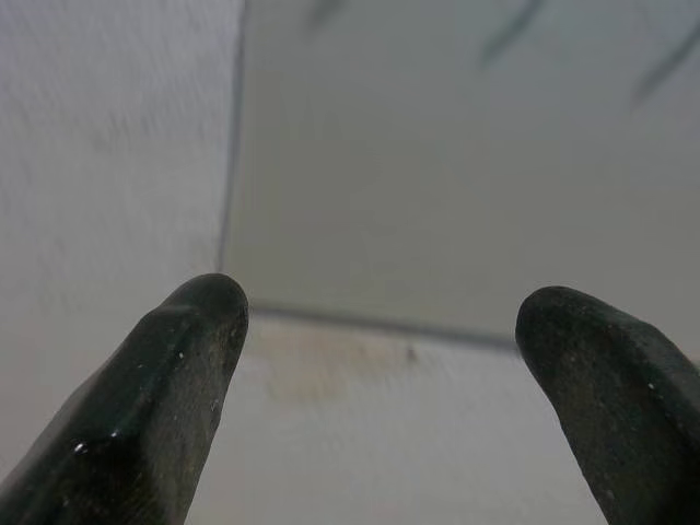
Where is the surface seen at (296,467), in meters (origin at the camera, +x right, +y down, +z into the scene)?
(-0.029, 0.102, 0.219)

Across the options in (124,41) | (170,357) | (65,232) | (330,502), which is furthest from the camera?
(330,502)

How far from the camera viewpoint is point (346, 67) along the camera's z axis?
0.477 feet

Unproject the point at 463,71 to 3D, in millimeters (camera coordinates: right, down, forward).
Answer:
(35, -62, 147)

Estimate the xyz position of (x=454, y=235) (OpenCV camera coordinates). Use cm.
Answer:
(3.7, -1.0, 17.0)

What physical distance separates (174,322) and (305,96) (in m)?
0.101

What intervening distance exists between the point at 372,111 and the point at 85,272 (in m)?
0.127

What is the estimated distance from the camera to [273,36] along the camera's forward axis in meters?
0.142

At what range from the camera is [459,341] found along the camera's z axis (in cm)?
19.1

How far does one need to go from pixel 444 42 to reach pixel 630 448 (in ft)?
0.412

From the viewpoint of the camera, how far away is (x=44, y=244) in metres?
0.170

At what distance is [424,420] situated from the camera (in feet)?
0.685

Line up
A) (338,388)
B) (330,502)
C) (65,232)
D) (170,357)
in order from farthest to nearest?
(330,502)
(338,388)
(65,232)
(170,357)

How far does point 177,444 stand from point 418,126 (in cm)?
12.4

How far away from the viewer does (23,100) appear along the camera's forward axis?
0.149 metres

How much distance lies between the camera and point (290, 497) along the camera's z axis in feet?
0.746

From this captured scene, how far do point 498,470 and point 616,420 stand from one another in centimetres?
17.7

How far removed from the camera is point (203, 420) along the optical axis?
0.252ft

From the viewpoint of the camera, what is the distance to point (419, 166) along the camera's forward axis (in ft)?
0.520

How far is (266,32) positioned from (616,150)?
12.6 cm

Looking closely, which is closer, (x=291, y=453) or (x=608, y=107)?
(x=608, y=107)

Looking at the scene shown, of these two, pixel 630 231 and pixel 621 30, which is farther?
pixel 630 231

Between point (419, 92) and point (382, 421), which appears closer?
point (419, 92)
